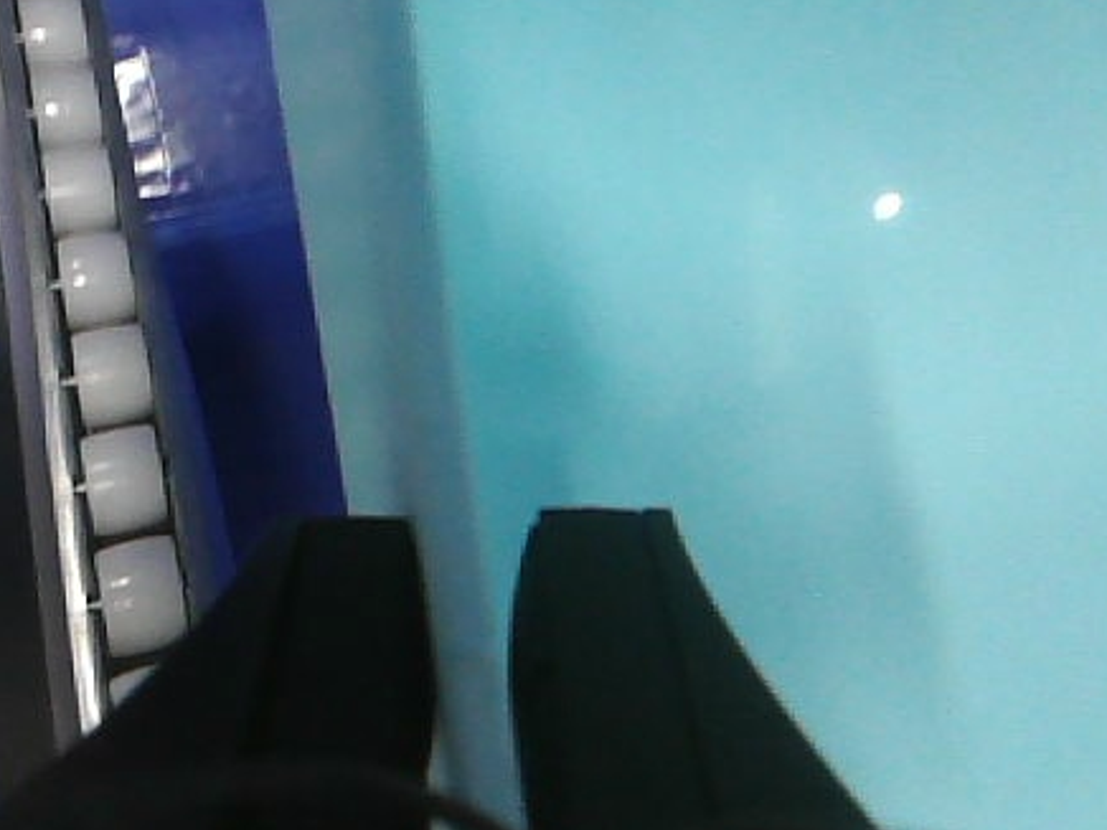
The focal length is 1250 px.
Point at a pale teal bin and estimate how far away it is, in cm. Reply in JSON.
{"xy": [811, 318], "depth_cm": 21.6}
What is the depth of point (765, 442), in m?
0.213
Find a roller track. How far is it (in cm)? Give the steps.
Position in the image: (85, 343)
Edges: (28, 237), (126, 224)
Size in pixels = sqrt((126 - 28)^2 + (237 - 224)^2) = 99 px
Actual size: about 3.4 cm
Distance = focal length * actual size / size in pixels = 1250 * 3.4 / 99 = 42.9 cm
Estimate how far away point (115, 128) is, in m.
0.482
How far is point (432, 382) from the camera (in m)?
0.119
